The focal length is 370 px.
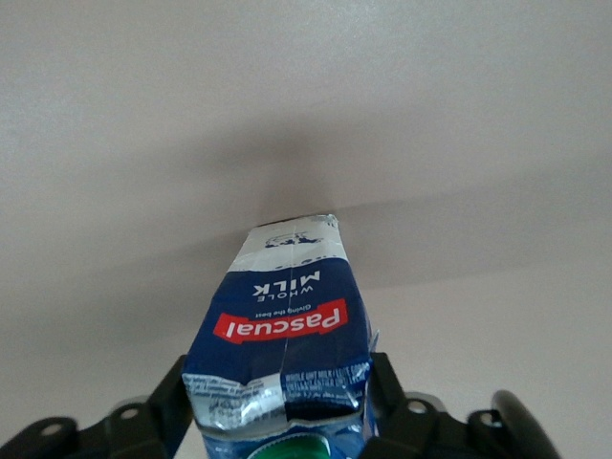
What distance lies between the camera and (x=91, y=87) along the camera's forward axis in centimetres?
27.6

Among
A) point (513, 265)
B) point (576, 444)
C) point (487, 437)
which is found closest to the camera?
point (487, 437)

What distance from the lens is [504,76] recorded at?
0.861ft

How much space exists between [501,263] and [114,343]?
1.238 ft

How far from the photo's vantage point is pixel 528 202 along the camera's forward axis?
298 millimetres

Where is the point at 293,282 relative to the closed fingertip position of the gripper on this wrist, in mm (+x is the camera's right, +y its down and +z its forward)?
(2, -30, 48)

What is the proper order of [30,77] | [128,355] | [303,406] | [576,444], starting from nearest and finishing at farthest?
[303,406] → [30,77] → [128,355] → [576,444]

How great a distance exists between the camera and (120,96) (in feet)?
0.91

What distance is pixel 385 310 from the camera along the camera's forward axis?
343mm

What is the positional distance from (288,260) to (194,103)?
141 millimetres

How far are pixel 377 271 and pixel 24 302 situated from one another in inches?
13.33

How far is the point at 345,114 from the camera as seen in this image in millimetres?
277

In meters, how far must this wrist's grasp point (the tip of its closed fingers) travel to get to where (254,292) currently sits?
0.05

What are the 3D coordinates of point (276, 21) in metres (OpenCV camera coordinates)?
(-0.022, -0.145, 0.254)

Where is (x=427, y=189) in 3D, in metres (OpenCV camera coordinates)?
(0.096, -0.033, 0.297)

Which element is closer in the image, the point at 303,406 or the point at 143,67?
the point at 303,406

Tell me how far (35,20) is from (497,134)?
345 millimetres

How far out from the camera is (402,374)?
373 millimetres

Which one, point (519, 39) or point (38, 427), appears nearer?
point (38, 427)

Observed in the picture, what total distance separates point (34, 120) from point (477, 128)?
342 millimetres

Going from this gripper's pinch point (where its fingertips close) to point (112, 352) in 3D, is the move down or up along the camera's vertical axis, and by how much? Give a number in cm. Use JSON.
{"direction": "down", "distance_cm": 6.4}

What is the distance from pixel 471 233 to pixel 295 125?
0.17 m

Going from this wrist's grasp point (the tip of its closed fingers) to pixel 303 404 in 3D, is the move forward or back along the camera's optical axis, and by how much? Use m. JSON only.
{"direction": "back", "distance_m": 0.024}

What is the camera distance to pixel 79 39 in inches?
10.35

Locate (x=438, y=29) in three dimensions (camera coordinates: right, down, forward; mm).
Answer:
(89, -139, 252)

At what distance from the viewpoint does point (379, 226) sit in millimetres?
311
